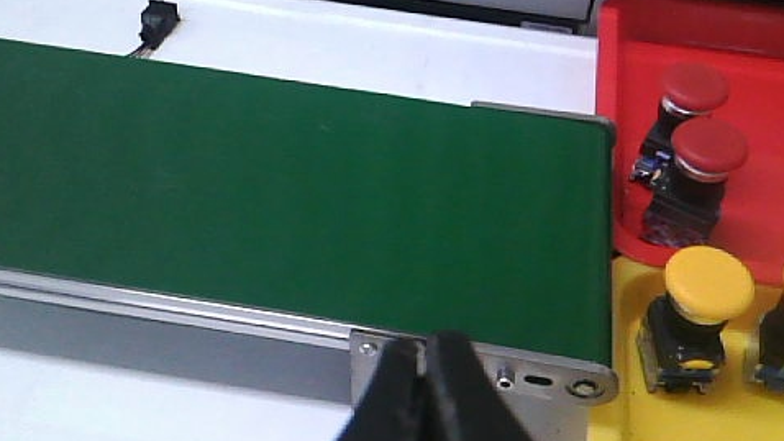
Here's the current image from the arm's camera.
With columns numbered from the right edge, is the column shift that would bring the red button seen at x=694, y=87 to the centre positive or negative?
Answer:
positive
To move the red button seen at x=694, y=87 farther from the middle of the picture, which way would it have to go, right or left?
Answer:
right
